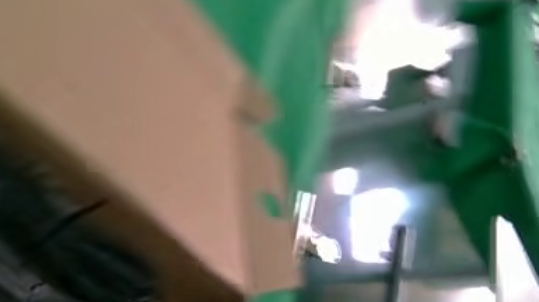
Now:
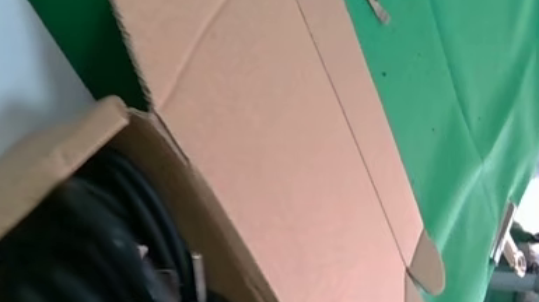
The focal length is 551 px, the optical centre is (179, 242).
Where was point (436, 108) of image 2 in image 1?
out of view
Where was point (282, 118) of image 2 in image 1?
out of view
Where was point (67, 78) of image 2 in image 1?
out of view
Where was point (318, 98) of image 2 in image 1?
out of view
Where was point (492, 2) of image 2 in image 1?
out of view
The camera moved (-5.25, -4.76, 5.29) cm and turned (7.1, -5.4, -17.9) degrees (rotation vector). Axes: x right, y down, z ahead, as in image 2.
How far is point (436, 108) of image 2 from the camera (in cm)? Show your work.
In image 1: out of view, so can't triangulate
Depth ≈ 41.7 cm
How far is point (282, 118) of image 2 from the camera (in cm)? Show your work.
In image 1: out of view, so can't triangulate
Depth ≈ 23.5 cm
